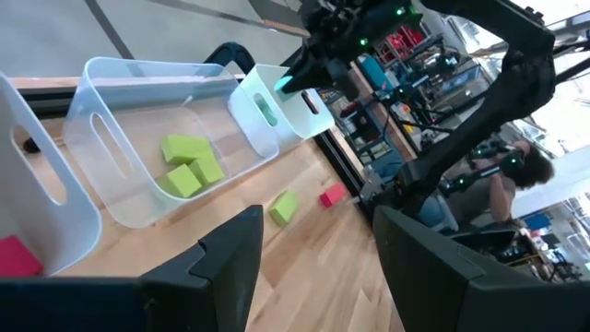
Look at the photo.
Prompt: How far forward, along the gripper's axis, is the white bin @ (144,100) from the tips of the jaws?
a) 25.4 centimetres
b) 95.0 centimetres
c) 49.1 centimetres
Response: a

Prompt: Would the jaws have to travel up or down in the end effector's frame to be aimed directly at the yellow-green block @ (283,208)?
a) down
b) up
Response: a

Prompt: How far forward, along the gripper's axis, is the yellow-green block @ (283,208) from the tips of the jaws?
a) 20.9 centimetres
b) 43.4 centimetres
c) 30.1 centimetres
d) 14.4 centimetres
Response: c

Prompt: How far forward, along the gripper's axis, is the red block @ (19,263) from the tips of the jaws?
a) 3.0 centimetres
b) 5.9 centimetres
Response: b

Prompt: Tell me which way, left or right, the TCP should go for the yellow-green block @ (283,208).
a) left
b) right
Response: a

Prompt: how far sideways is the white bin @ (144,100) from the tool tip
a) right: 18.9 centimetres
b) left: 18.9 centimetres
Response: b

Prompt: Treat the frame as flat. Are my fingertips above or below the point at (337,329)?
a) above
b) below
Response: a

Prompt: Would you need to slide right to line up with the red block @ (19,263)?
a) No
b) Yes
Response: a

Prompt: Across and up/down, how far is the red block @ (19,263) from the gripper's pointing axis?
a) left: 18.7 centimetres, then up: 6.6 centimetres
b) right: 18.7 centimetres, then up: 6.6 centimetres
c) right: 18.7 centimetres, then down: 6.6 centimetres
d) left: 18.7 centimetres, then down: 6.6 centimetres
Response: d

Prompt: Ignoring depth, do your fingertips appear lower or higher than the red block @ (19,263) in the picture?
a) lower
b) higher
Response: b

